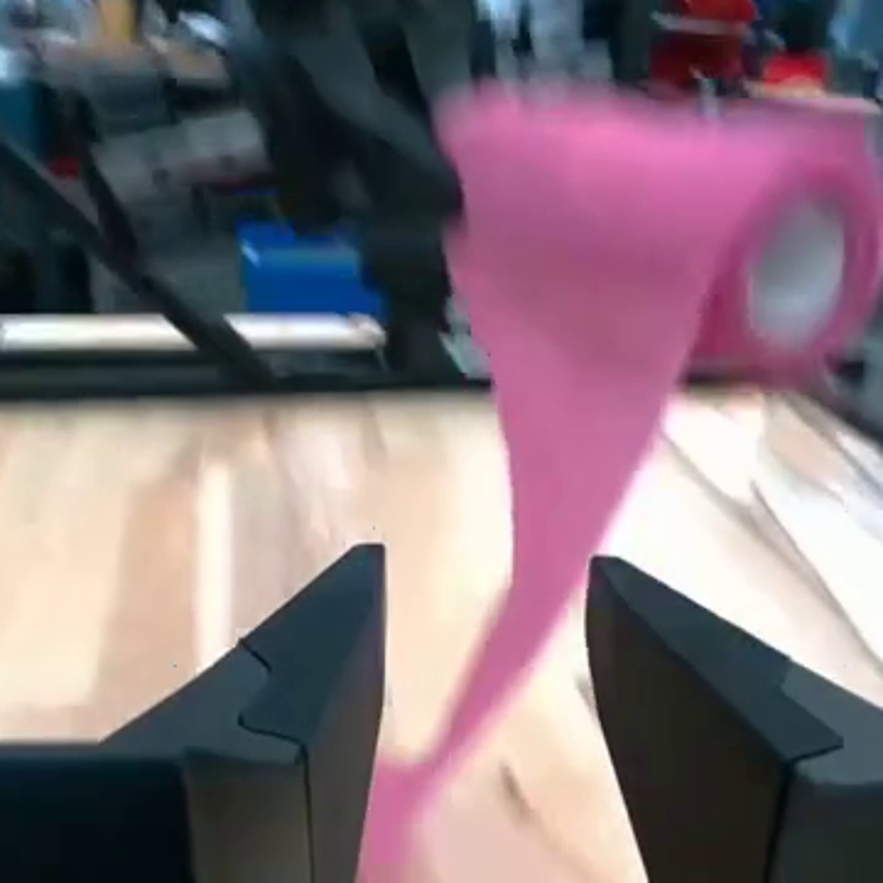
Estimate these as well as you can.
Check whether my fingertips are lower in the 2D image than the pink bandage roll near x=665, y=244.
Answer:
Yes.
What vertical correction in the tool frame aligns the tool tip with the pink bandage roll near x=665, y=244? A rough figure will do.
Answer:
The gripper should go 0.04m up.
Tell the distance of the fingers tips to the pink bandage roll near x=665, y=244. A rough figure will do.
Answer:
My estimate: 0.06m.
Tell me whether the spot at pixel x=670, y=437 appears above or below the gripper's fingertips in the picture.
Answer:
The spot at pixel x=670, y=437 appears above the gripper's fingertips in the picture.
